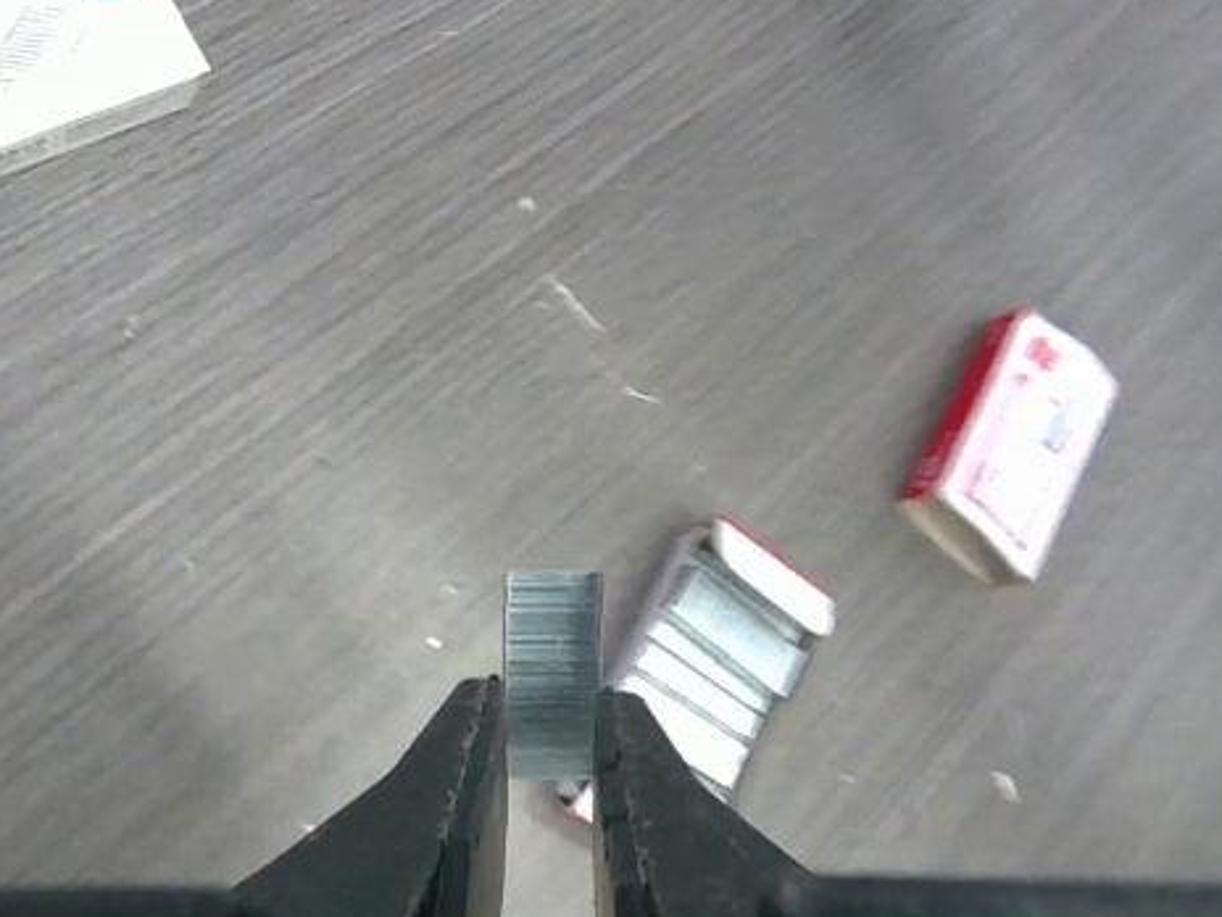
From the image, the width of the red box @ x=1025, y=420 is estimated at 1.7 in.
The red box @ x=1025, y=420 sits 11.8 in from the camera.
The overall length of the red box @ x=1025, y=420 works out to 2.8 in.
